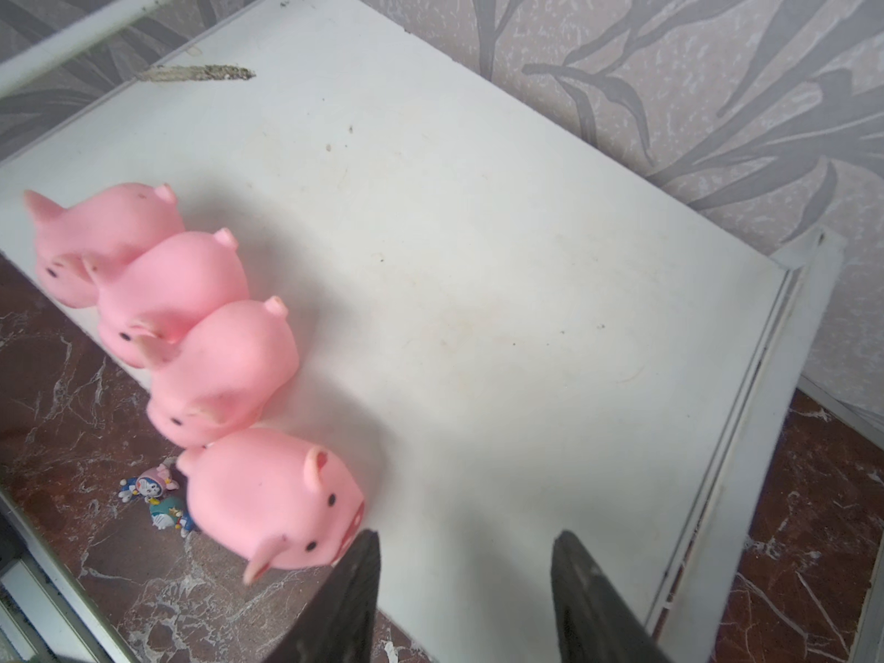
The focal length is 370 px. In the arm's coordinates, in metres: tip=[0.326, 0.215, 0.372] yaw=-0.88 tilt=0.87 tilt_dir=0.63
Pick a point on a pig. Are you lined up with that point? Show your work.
Pig: at (122, 222)
Spot straight below the gripper: (451, 538)
Error right in the image ≈ -0.109 m
Error up in the image ≈ 0.090 m
Image right, in the arm's axes = (cos(yaw), sin(yaw)) = (cos(-0.88), sin(-0.88)) = (0.637, -0.771)
Image up, in the arm's axes = (-sin(yaw), cos(yaw)) = (0.771, 0.637)
Move = error right · image right + error up · image up = -0.109 · (0.637, -0.771) + 0.090 · (0.771, 0.637) = (0.000, 0.141) m
Target = tip + move = (0.326, 0.215) + (0.000, 0.141) = (0.326, 0.356) m
Length of the move = √(0.000² + 0.141²) = 0.141 m
Lined up (within 0.02 m)? 0.141 ≥ 0.02, so no
